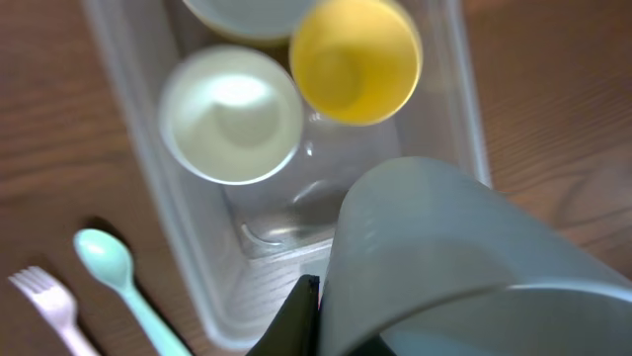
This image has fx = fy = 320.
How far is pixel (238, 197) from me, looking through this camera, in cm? Somewhere near 27.2 centimetres.
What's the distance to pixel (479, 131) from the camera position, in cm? 29.6 centimetres, roughly.
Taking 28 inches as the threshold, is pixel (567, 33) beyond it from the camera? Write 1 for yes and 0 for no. 0
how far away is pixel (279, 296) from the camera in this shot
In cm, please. Looks like 29.0 centimetres.
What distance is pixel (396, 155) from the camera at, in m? It's roughly 0.286 metres from the lens.
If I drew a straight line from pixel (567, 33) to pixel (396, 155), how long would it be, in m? I get 0.198 metres.
